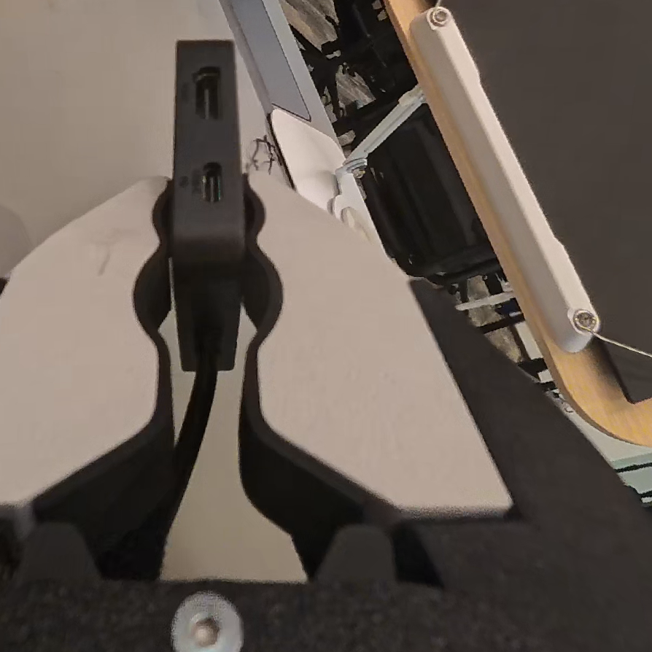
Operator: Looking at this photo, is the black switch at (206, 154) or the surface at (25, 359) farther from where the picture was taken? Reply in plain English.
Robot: Probably the black switch at (206, 154).
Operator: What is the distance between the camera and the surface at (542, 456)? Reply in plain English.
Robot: Looks like 78 mm.
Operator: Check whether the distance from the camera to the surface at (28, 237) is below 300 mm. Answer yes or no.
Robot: Yes
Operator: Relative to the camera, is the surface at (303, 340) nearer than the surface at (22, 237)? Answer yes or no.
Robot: Yes
